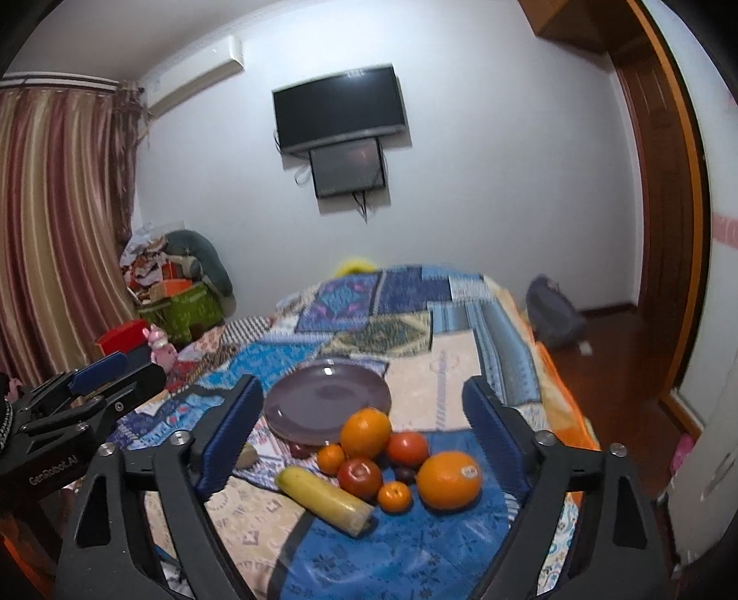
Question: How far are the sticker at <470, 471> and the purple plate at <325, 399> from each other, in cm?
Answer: It comes to 26.0 centimeters.

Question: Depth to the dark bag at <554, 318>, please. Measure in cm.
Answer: Roughly 133.5 centimeters from the viewpoint.

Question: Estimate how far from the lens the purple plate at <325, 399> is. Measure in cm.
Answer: Roughly 42.9 centimeters.

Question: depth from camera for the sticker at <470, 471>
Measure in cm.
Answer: It's 22.3 centimeters away.

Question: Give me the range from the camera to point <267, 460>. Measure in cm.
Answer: Approximately 30.4 centimeters.

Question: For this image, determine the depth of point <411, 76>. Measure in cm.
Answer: About 122.5 centimeters from the camera.

